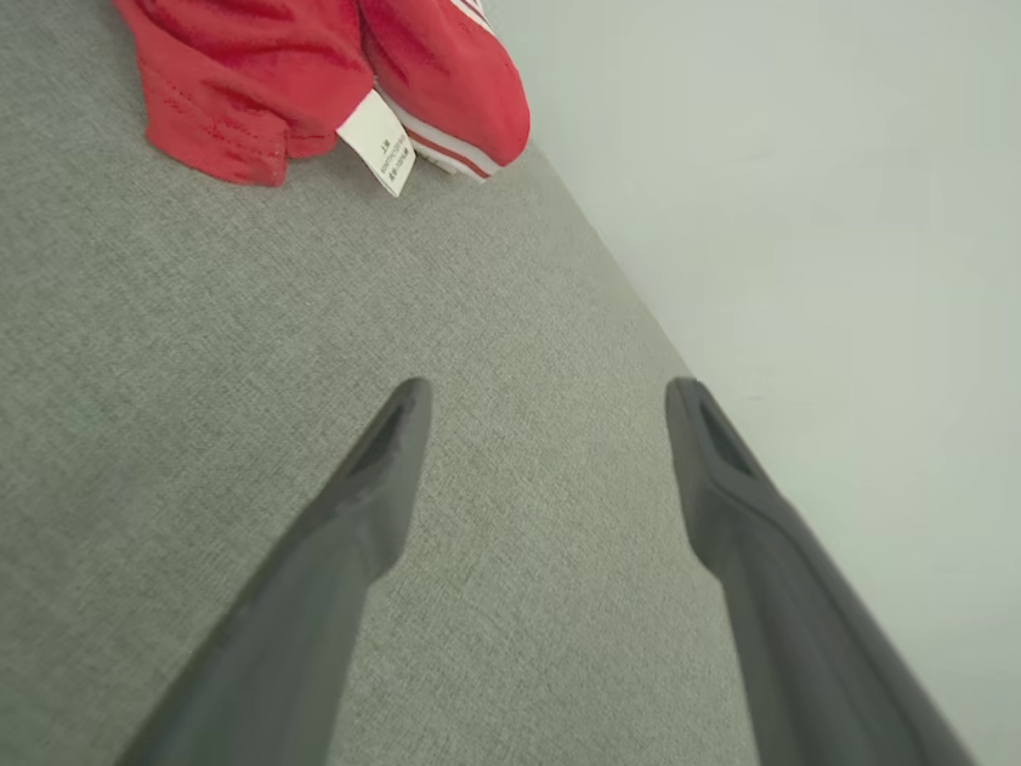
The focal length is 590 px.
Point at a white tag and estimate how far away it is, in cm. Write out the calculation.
Position in the image: (372, 131)
Opposite edges: (355, 110), (410, 172)
Span in pixels = sqrt((410 - 355)**2 + (172 - 110)**2) = 83 px
Physical span ~ 2.9 cm
Depth = focal length * physical span / span in pixels = 590 * 2.9 / 83 = 20.6 cm
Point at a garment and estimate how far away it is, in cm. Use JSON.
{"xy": [284, 7], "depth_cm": 18.4}
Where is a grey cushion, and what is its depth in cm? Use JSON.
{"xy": [96, 338], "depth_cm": 14.2}
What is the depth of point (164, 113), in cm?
16.9
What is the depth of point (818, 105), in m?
0.525
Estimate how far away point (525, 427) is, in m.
0.247
